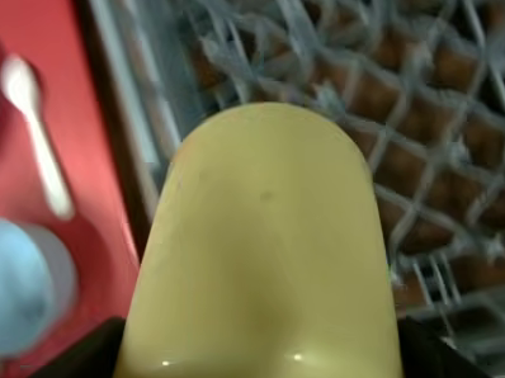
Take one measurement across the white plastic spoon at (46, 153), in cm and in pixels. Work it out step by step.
Physical size ≈ 16.8 cm
Endpoints: (7, 56), (72, 216)
Apparent size = √((72 − 7)² + (216 − 56)²) = 173 px
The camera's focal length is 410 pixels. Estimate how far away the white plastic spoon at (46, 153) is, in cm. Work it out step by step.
Depth = focal length × physical size / apparent size = 410 × 16.8 / 173 = 39.8 cm
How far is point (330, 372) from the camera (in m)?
0.07
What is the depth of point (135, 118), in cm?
24.9
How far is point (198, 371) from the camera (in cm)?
6.7
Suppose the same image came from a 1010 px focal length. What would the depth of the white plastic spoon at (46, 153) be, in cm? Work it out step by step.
Depth = focal length × physical size / apparent size = 1010 × 16.8 / 173 = 98.1 cm
